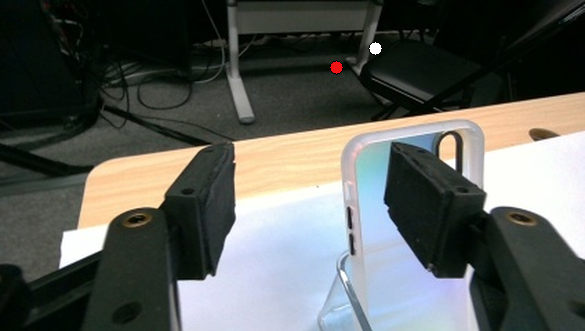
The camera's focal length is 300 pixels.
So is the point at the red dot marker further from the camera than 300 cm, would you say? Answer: no
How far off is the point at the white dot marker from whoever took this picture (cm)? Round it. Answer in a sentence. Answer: The estimated depth of the point at the white dot marker from the camera is 200 cm.
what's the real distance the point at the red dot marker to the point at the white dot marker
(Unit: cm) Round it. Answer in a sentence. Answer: The Euclidean distance from the point at the red dot marker to the point at the white dot marker measures 37 cm.
